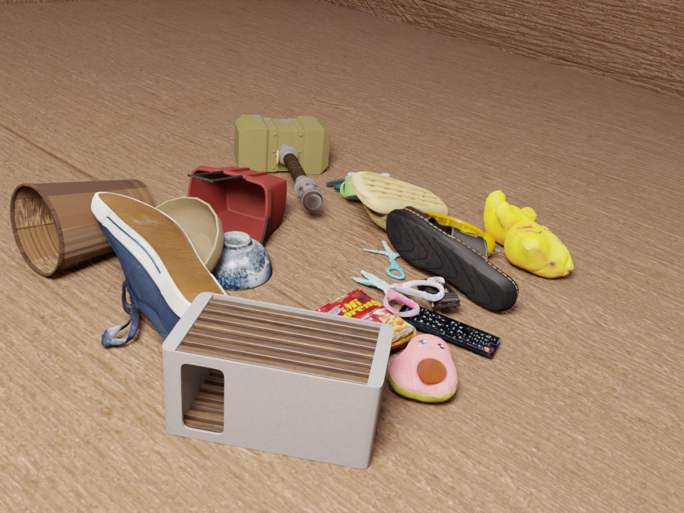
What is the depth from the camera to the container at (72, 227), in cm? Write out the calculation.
Edge pixels: (9, 208), (156, 203)
Actual size across the view ≈ 21.9 cm
Apparent size = √((156 - 9)² + (208 - 203)²) = 147 px
Focal length ≈ 650 px
Distance from the camera = focal length · actual size / apparent size = 650 · 21.9 / 147 = 96.8 cm
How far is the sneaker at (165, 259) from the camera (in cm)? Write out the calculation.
Edge pixels: (117, 193), (117, 346)
Actual size across the view ≈ 20.4 cm
Apparent size = 346 - 193 = 153 px
Distance from the camera = focal length · actual size / apparent size = 650 · 20.4 / 153 = 86.7 cm
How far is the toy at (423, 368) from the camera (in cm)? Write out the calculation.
Edge pixels: (387, 370), (456, 370)
Actual size across the view ≈ 8.8 cm
Apparent size = 456 - 387 = 69 px
Distance from the camera = focal length · actual size / apparent size = 650 · 8.8 / 69 = 82.9 cm
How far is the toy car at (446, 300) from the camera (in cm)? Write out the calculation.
Edge pixels: (434, 277), (457, 307)
Actual size across the view ≈ 5.7 cm
Apparent size = √((457 - 434)² + (307 - 277)²) = 38 px
Distance from the camera = focal length · actual size / apparent size = 650 · 5.7 / 38 = 97.5 cm
